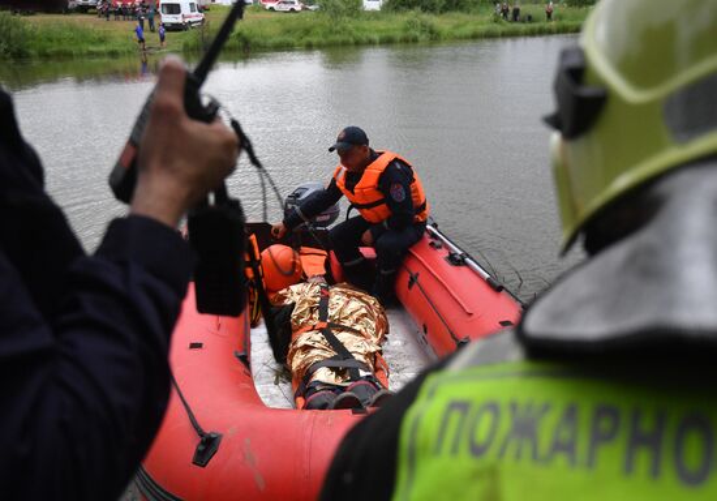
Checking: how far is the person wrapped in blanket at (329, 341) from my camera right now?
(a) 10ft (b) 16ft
(b) 16ft
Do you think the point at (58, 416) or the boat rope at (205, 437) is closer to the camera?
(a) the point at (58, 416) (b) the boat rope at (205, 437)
(a) the point at (58, 416)
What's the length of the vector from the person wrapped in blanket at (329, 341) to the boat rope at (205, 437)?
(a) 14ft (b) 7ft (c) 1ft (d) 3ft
(d) 3ft
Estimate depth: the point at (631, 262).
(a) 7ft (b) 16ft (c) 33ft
(a) 7ft
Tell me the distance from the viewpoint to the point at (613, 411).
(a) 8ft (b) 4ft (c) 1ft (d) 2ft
(a) 8ft
